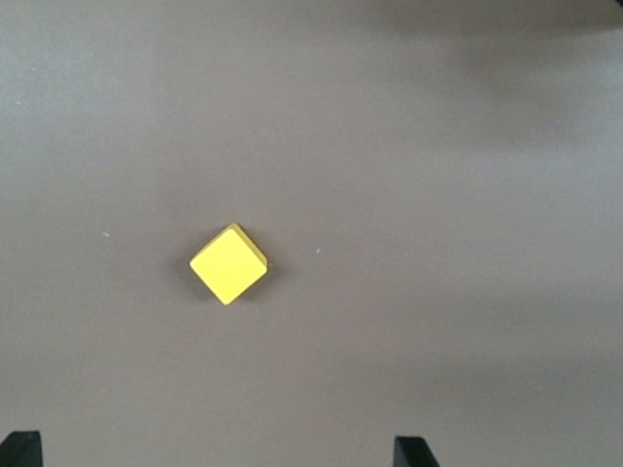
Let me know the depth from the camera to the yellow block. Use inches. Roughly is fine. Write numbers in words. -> twenty inches
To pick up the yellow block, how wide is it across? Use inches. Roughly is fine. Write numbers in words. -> two inches
